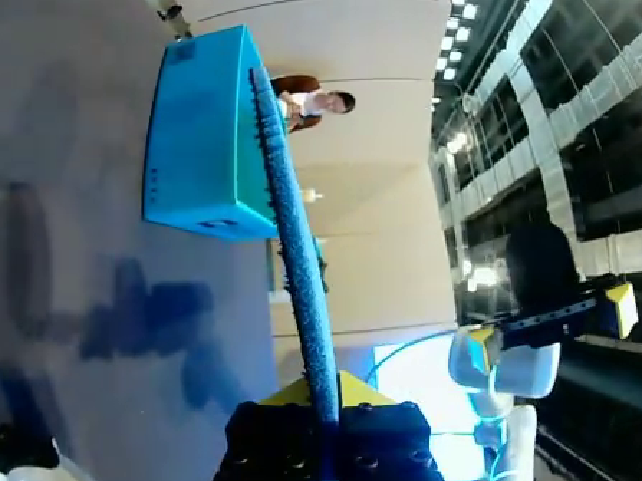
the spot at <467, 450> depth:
1.38m
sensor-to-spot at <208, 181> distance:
0.35m
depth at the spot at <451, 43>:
4.29m
